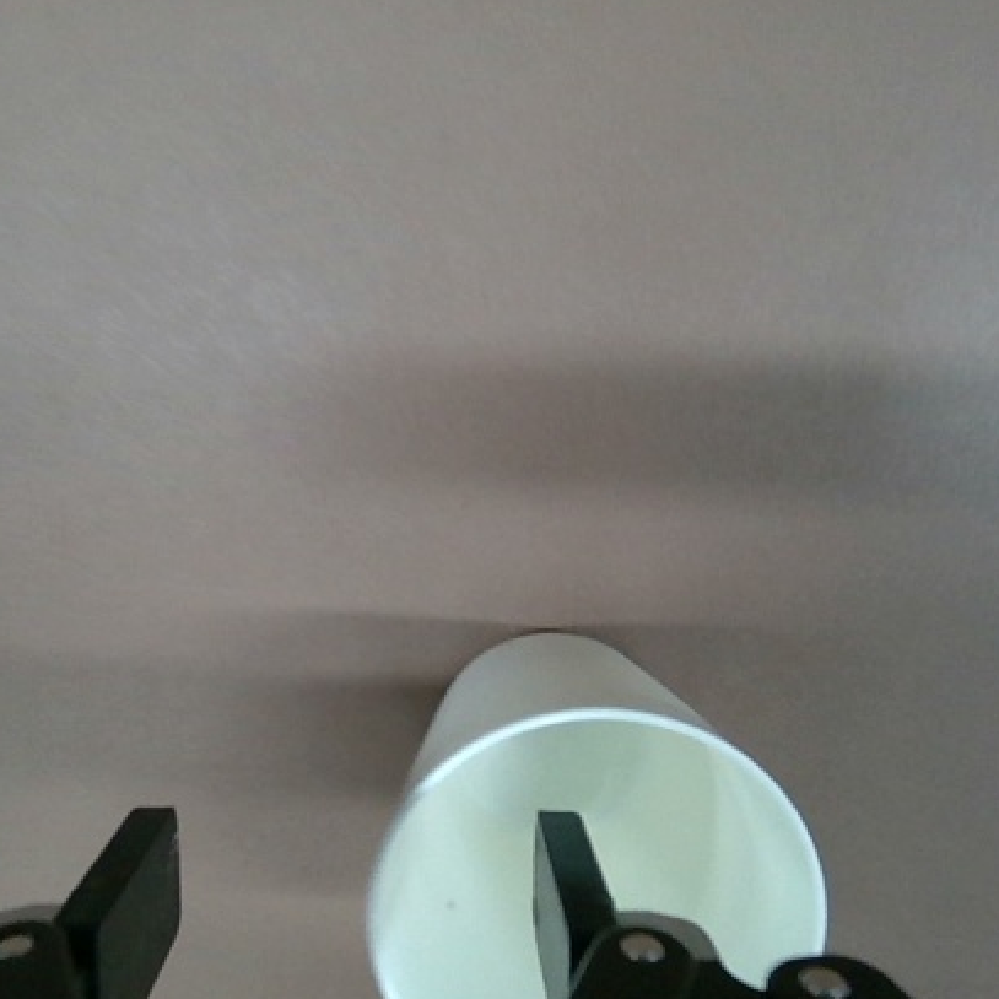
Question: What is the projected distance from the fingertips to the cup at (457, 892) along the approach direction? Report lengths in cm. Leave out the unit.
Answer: 3.5

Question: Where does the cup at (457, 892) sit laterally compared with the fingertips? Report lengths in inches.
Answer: right 0.8

